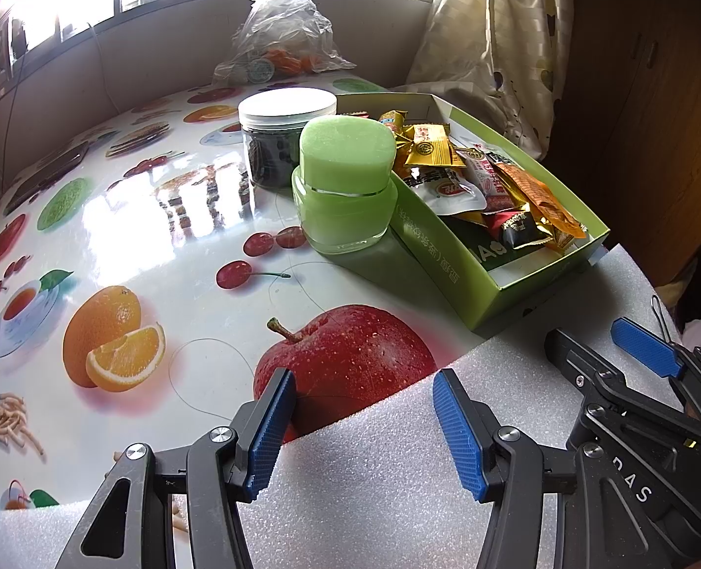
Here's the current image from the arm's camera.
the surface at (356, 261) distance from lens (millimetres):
170
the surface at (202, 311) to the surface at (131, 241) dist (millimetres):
93
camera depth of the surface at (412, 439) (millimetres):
107
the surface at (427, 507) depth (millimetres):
89
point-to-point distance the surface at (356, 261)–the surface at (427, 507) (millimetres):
129
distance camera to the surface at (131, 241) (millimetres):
170
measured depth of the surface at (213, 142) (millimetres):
260
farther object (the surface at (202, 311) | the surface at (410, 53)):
surface at (410, 53)
